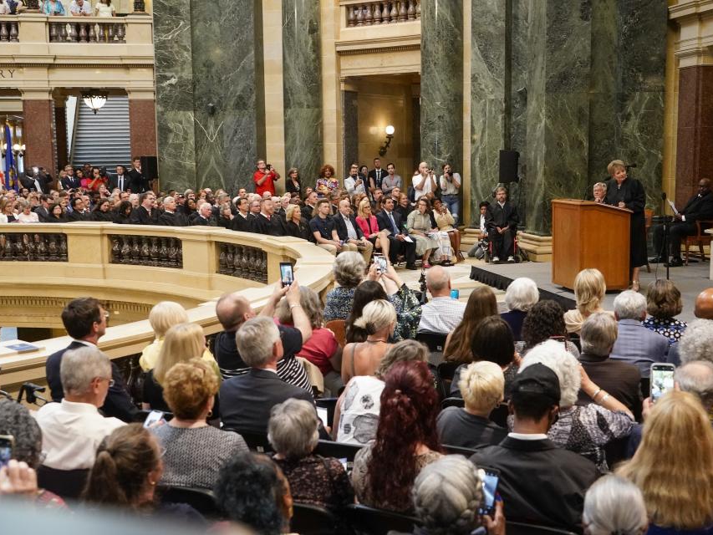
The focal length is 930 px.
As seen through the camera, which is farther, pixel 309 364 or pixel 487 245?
pixel 487 245

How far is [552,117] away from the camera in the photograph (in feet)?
48.4

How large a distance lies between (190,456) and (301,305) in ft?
8.35

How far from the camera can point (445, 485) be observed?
2763 millimetres

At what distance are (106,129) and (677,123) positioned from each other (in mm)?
24336

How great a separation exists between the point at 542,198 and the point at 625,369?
10.4m

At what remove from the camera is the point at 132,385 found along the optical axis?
690 centimetres

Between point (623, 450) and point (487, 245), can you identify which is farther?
point (487, 245)

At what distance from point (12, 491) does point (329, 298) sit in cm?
476

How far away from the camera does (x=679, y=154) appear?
601 inches

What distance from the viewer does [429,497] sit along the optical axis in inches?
109

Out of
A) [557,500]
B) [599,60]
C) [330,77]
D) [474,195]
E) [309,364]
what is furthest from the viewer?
[330,77]

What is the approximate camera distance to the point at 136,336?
6823mm

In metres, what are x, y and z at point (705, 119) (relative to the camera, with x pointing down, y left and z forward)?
(-2.36, -5.58, 14.88)

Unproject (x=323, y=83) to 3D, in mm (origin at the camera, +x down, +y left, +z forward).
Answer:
(-4407, 780, 22201)

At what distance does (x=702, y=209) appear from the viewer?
1388 cm

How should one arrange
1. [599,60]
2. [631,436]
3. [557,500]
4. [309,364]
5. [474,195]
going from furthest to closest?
[474,195] > [599,60] > [309,364] > [631,436] > [557,500]

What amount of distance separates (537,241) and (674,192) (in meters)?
2.49

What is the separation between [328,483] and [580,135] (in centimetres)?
1228

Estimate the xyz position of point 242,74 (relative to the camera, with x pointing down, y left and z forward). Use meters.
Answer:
(-4.07, 2.40, 19.60)

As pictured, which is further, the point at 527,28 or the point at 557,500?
the point at 527,28

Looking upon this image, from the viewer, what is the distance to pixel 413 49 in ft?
71.0

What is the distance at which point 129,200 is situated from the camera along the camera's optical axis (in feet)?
52.4
